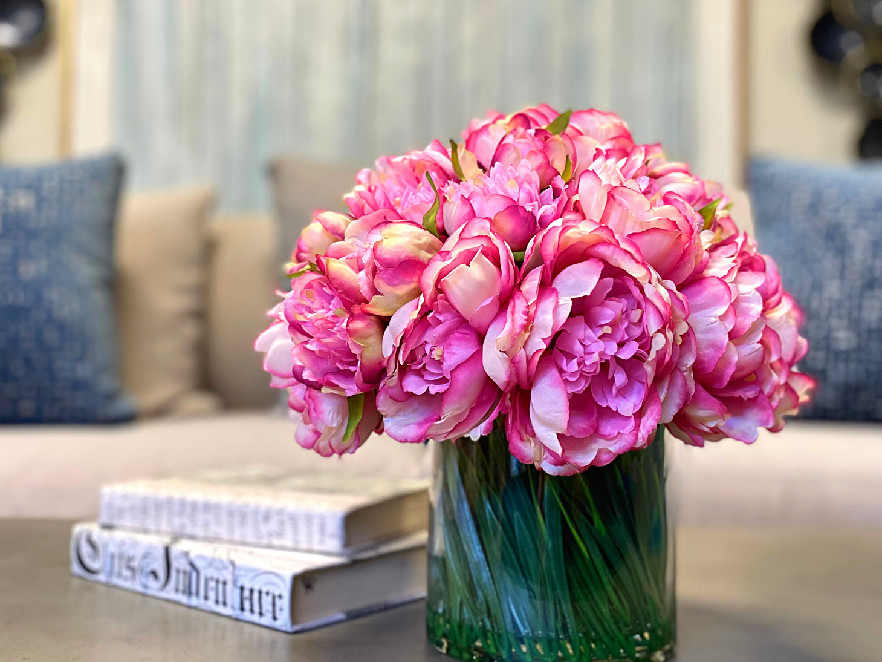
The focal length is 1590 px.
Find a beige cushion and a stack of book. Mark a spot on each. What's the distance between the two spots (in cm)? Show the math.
Beige cushion: at (163, 299), depth: about 246.0 cm
Stack of book: at (262, 544), depth: about 110.5 cm
Difference in the image plane: about 38.4 cm
Depth difference = 246.0 - 110.5 = 135.5 cm
Distance = sqrt(difference in the image plane^2 + depth difference^2) = sqrt(38.4^2 + 135.5^2) = 140.8 cm
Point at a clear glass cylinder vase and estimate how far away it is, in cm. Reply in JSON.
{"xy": [551, 561], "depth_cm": 95.5}
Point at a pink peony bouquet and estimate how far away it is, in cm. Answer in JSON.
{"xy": [533, 303], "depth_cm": 88.8}
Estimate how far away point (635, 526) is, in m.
0.974
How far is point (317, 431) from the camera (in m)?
0.971
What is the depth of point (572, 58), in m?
3.328
